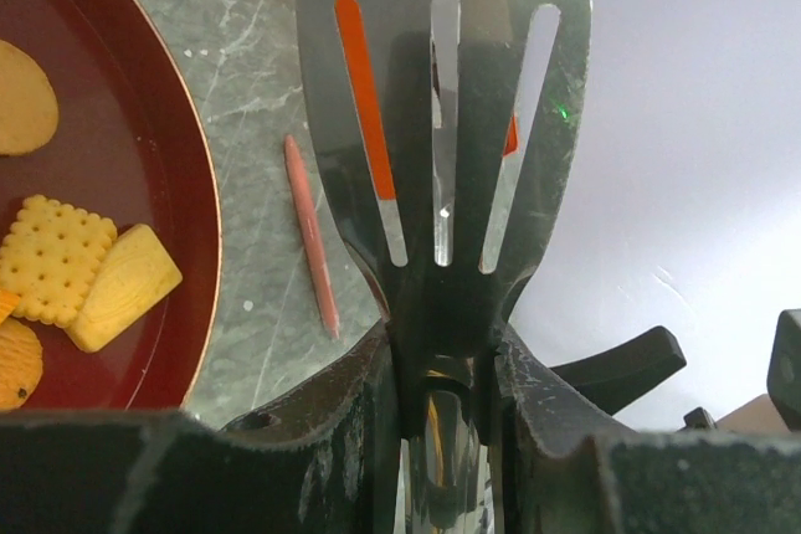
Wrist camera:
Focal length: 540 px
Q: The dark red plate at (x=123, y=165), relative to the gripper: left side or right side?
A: Left
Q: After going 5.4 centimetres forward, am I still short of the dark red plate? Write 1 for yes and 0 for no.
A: 1
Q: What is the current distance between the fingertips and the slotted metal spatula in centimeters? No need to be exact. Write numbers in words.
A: Eight centimetres
